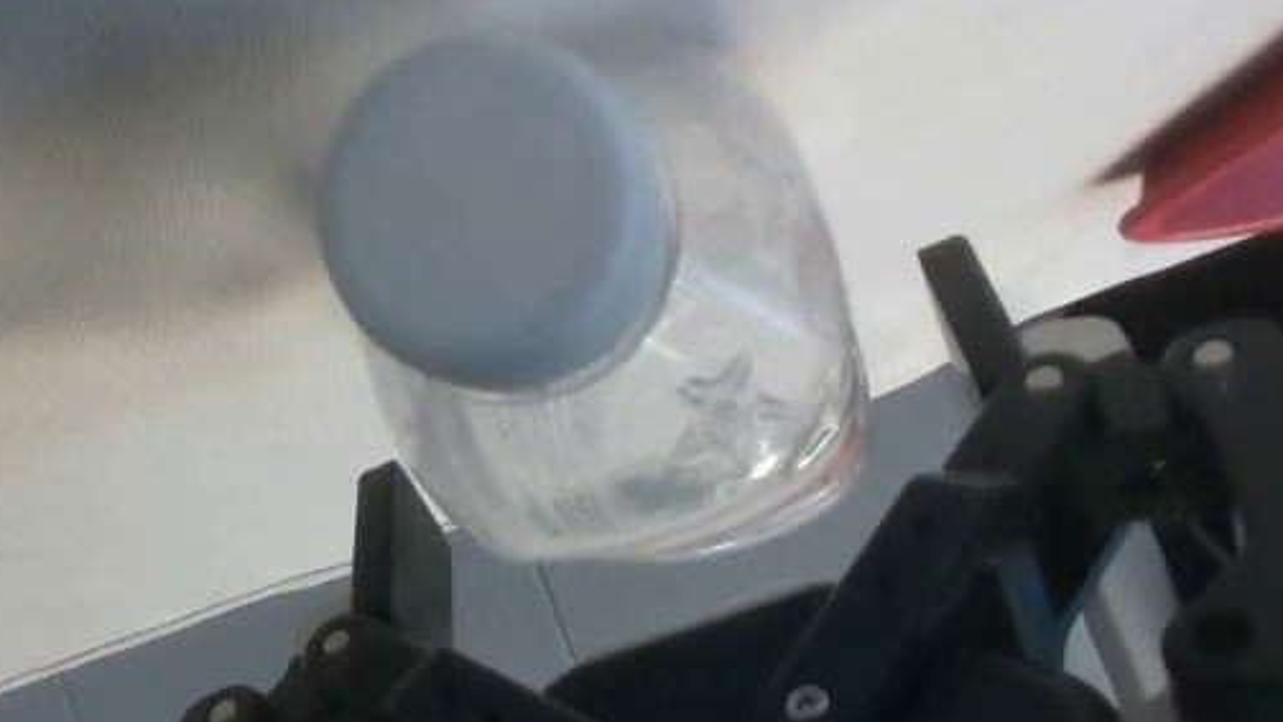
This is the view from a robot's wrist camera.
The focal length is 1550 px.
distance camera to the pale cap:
14.2 centimeters
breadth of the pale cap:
3.2 centimeters
